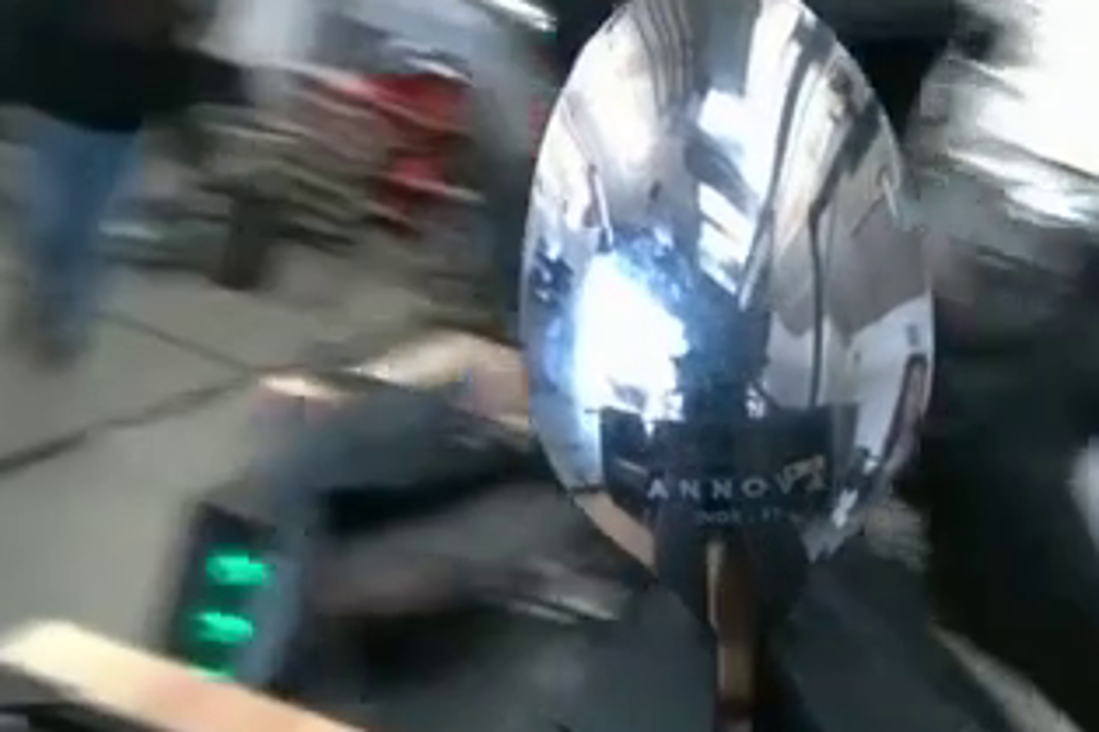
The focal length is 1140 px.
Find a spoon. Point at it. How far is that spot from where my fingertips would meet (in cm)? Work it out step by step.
Where the fingertips would meet: at (754, 646), depth ≈ 11.0 cm
Spoon: at (719, 281), depth ≈ 9.3 cm
Ahead = object depth - fingertip depth = 9.3 - 11.0 = -1.7 cm
Right of the fingertips ≈ -0.4 cm
Down from the fingertips ≈ -3.3 cm
Straight-line distance = √(ahead² + right² + down²) = √((-1.7)² + (-0.4)² + (-3.3)²) = 3.7 cm
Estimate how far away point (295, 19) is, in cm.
472.8
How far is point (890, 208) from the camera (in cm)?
9.6
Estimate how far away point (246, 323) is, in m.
5.031
